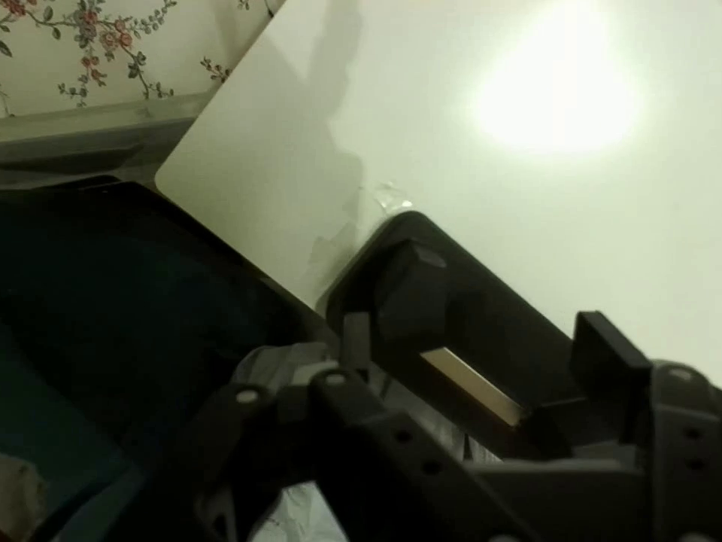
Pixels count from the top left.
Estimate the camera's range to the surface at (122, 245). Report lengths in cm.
31.4 centimeters.

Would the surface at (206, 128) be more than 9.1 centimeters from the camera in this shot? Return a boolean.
True

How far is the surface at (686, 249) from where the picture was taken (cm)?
23.8 centimeters.

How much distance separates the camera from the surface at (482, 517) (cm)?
7.4 centimeters.

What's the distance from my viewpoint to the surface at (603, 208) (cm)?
23.3 centimeters.

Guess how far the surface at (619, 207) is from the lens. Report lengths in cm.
23.3 centimeters.

